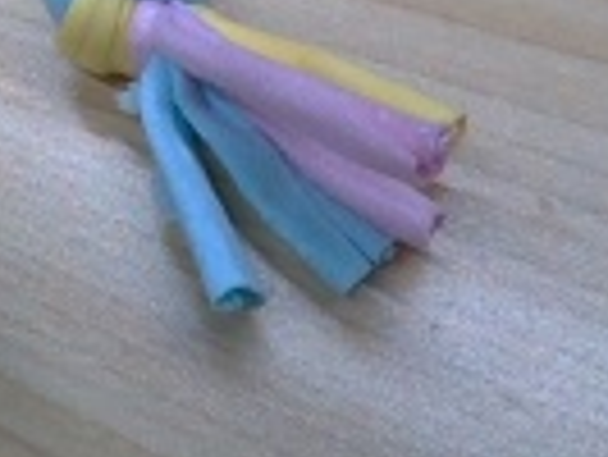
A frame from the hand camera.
Estimate the distance between the camera and the point at 294,153. Give it in mm. Roughly is fine.
Answer: 101 mm
Is the point at 84,276 more than 60 mm from where the picture was taken? Write 1 for yes and 0 for no.
Answer: 1
Tell me the distance from the camera to the point at 555,25. Give it in mm. Roughly is fine.
Answer: 119 mm
How far does the point at 592,70 lie from the point of view of this shot, in mm? Roughly is fine.
Answer: 116 mm
